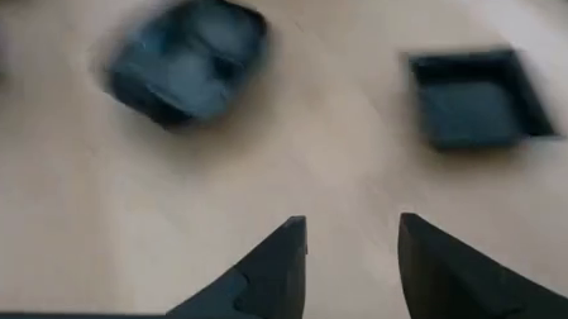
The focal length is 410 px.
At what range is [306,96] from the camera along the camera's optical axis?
0.728ft

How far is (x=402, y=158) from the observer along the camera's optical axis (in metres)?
0.194

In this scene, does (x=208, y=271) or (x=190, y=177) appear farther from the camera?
(x=190, y=177)

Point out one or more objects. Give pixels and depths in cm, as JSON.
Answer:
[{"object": "rounded plate", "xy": [187, 57], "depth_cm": 21.1}, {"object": "square plate", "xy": [480, 94], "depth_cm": 20.6}]

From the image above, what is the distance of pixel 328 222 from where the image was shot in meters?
0.179

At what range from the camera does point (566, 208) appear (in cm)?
17.3

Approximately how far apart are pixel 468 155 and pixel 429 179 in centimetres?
2.4

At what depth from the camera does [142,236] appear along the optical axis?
0.183 m

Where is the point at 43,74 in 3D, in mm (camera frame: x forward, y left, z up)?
(249, 141, 50)

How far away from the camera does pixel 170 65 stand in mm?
208

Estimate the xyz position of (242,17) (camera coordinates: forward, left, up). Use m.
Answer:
(0.224, 0.022, 0.077)

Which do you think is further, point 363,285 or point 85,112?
point 85,112

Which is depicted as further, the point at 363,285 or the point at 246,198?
the point at 246,198

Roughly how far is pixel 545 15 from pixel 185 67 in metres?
0.218

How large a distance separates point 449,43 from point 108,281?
0.217m

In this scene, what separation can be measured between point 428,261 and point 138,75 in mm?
169

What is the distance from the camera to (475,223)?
173mm

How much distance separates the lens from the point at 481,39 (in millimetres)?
235
